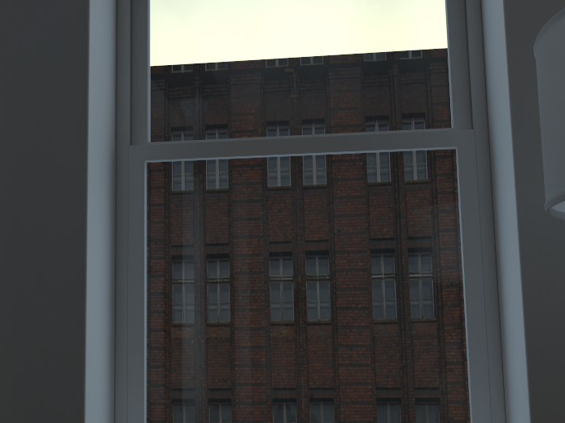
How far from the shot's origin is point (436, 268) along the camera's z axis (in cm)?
269

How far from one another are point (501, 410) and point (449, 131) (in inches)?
40.7

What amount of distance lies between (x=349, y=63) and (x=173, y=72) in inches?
27.8

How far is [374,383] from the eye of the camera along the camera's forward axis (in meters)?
2.64

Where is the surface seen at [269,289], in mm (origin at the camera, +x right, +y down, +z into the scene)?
(-48, 294, 2718)

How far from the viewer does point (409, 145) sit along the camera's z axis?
2.76 m

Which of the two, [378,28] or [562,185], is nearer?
[562,185]

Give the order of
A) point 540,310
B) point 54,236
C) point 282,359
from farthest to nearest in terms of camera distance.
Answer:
point 282,359
point 54,236
point 540,310

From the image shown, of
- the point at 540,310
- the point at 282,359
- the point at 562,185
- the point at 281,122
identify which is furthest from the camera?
the point at 281,122

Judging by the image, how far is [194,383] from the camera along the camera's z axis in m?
2.68

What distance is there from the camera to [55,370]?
239 centimetres

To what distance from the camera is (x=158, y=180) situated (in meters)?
2.81

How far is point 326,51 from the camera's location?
289 cm

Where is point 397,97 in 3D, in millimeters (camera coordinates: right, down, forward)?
(444, -442, 2838)

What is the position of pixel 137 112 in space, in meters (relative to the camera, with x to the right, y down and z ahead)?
(-0.59, -0.40, 2.89)

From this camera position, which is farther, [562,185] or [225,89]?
[225,89]

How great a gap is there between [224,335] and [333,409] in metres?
0.49

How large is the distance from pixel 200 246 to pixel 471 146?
1.09m

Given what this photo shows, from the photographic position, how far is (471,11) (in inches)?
111

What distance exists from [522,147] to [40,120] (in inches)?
64.8

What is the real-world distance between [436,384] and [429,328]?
0.66 ft

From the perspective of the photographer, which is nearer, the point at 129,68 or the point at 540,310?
the point at 540,310

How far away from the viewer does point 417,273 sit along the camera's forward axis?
2691 mm
